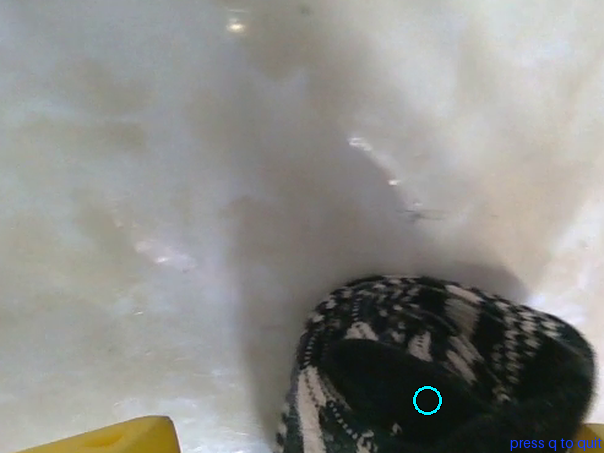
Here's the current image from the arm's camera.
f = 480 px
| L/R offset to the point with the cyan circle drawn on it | right 1.0 cm |
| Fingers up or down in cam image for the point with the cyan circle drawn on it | up |
